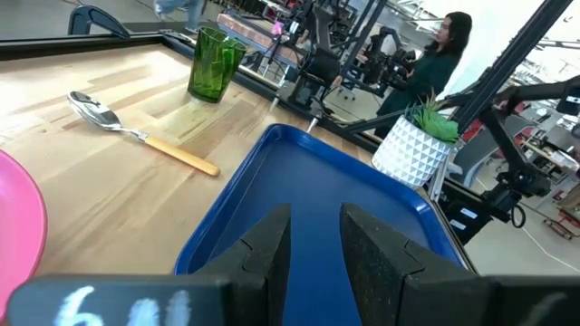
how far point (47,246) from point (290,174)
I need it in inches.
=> Roughly 12.3 inches
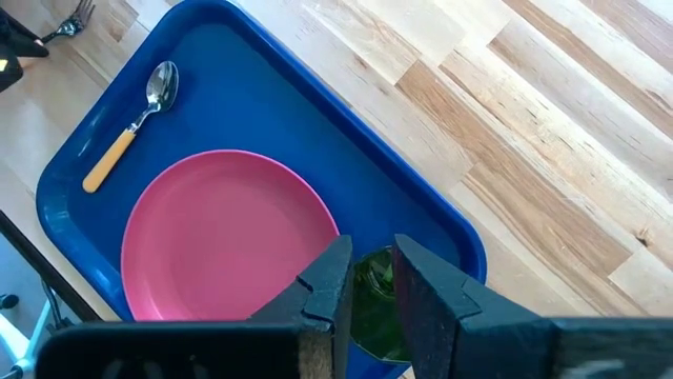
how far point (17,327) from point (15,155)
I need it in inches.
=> Roughly 53.2 inches
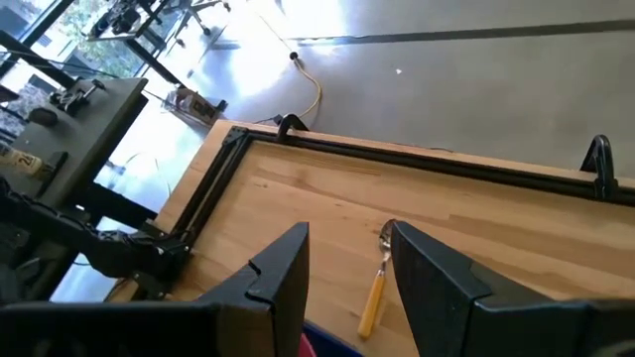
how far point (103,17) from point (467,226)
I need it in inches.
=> Roughly 115.3 inches
